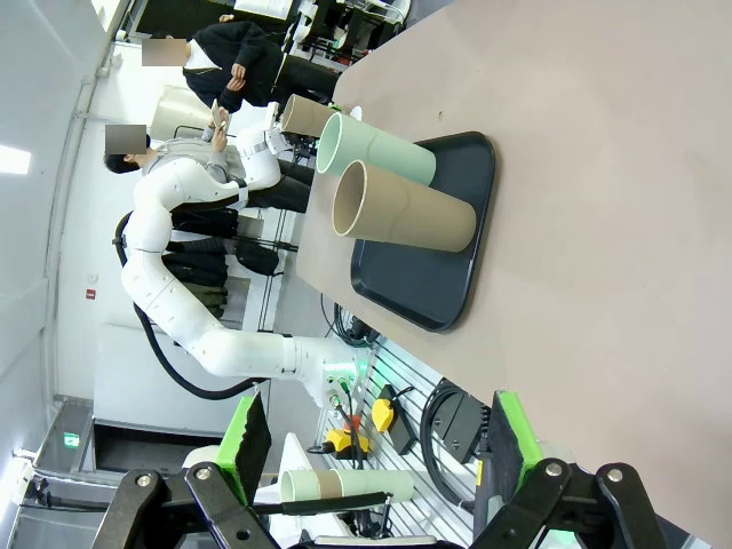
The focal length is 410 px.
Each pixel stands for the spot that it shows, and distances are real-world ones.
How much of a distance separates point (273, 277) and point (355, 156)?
13.349 feet

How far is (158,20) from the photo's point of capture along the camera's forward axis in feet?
10.656

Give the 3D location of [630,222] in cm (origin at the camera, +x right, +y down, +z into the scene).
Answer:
(22.6, -5.7, 30.4)

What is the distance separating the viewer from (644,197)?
293mm

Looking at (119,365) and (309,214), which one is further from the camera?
(119,365)

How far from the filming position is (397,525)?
30.78 inches

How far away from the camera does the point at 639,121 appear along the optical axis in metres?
0.296

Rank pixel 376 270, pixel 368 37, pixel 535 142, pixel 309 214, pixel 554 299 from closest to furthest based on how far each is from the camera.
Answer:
pixel 554 299
pixel 535 142
pixel 376 270
pixel 309 214
pixel 368 37

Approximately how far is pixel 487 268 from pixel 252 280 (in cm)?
414.1

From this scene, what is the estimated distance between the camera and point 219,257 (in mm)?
3998

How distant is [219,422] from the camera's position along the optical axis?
168.80 inches

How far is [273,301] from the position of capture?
4509mm

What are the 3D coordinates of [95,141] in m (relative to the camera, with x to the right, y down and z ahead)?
(-2.706, -1.472, 3.325)

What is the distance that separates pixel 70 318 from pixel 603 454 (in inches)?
184.35

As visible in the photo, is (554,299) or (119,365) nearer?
(554,299)

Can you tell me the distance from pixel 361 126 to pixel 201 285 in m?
3.787

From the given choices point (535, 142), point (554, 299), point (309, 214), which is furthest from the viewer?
point (309, 214)

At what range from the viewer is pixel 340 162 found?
1.722ft

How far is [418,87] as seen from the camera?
26.22 inches

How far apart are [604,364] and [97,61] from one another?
15.000 ft

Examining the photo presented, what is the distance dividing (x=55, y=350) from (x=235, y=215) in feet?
8.269

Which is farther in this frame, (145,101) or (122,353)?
(122,353)

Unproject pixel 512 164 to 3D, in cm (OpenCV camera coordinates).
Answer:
(16.8, -14.5, 44.6)
